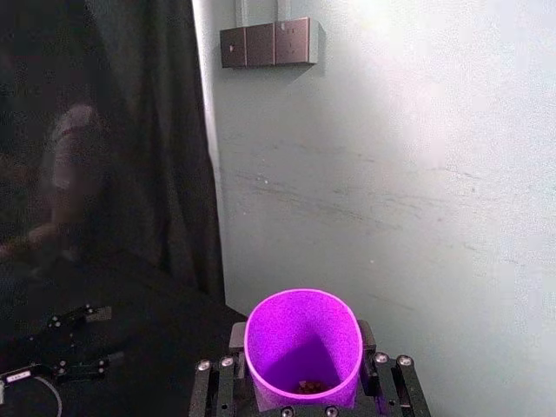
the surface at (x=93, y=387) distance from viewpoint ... 52 cm
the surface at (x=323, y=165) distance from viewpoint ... 81 cm
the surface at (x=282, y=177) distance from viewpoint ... 89 cm
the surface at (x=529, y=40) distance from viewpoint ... 52 cm
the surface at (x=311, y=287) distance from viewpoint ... 94 cm
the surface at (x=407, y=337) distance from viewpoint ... 79 cm
